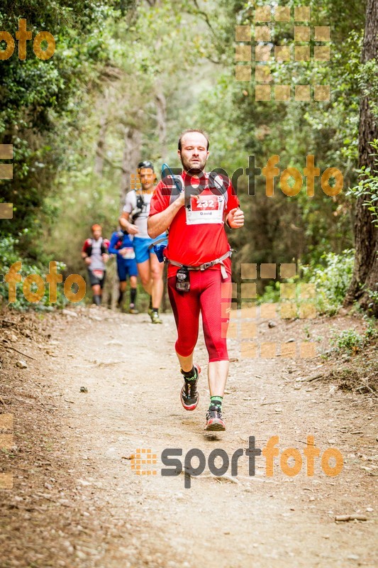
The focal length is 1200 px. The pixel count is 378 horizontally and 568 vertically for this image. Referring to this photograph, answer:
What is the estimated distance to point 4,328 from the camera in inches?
609

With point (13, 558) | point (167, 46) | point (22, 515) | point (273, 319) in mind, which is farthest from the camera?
point (167, 46)

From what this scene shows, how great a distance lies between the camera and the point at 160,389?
43.6 ft

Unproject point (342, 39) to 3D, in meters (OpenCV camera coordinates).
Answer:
(2.72, -4.33, 21.28)

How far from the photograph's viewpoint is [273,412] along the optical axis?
36.8 ft

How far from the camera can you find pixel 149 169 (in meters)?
19.9

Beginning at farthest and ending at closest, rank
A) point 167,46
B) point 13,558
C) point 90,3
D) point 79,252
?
point 79,252 > point 167,46 > point 90,3 > point 13,558

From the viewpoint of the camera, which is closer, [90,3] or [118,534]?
[118,534]

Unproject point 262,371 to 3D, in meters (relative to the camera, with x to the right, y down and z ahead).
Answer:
(0.91, 1.09, 14.96)

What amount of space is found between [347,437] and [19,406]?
2.72 metres

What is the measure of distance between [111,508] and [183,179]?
3896mm

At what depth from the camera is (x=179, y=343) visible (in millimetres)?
10234

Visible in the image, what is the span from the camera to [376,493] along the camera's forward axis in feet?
25.0

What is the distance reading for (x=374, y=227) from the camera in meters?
15.5

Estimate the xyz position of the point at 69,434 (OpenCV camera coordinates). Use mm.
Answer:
(-919, 1150, 9195)

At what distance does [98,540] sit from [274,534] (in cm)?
110

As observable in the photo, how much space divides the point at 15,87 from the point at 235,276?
26.9 metres

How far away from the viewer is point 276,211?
38656 mm

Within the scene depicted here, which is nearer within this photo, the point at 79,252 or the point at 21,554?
the point at 21,554

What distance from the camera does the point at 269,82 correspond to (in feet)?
109

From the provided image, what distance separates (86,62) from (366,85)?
911 cm

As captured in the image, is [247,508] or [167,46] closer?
[247,508]

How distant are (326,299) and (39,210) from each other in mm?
10473
